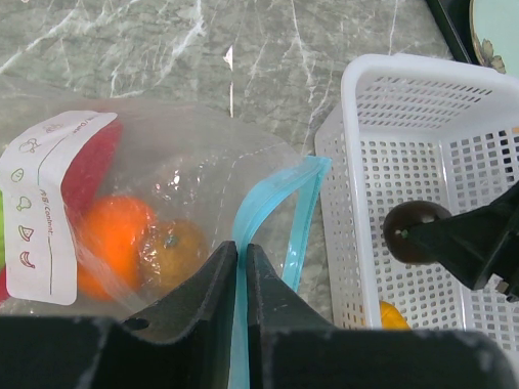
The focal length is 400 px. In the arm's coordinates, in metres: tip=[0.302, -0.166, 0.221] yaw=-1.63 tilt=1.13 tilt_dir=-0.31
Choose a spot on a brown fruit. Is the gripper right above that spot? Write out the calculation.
Brown fruit: at (175, 248)
Spot straight below the gripper: (159, 261)
Offset right in the picture ≈ 0.010 m
Offset up in the picture ≈ 0.009 m
Picture right, in the arm's axes = (cos(yaw), sin(yaw)) = (cos(-1.63), sin(-1.63)) = (-0.059, -0.998)
Picture up, in the arm's axes = (-sin(yaw), cos(yaw)) = (0.998, -0.059)
Move = offset right × picture right + offset up × picture up = 0.010 × (-0.059, -0.998) + 0.009 × (0.998, -0.059) = (0.008, -0.011) m
Target = tip + move = (0.302, -0.166) + (0.008, -0.011) = (0.310, -0.177) m
Length of the move = √(0.008² + (-0.011)²) = 0.014 m
Lined up (within 0.02 m)? 0.014 < 0.02, so yes
